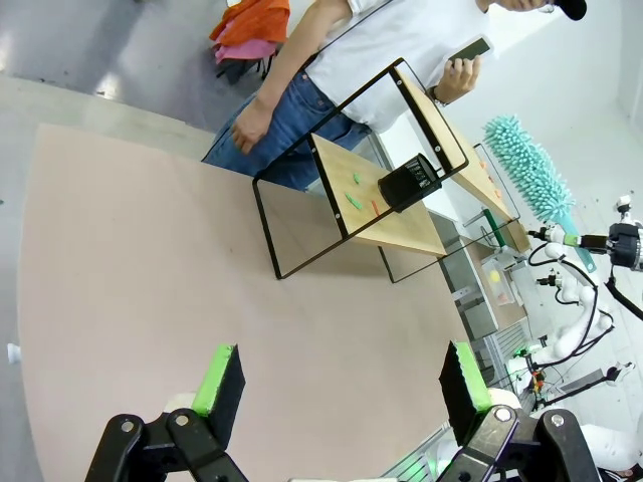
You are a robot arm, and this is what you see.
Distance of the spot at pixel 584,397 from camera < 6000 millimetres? yep
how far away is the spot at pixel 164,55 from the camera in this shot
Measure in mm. 2127 millimetres
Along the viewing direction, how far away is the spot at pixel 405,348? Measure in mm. 813 millimetres
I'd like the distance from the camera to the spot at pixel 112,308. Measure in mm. 378 millimetres
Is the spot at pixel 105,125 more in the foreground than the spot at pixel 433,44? nope
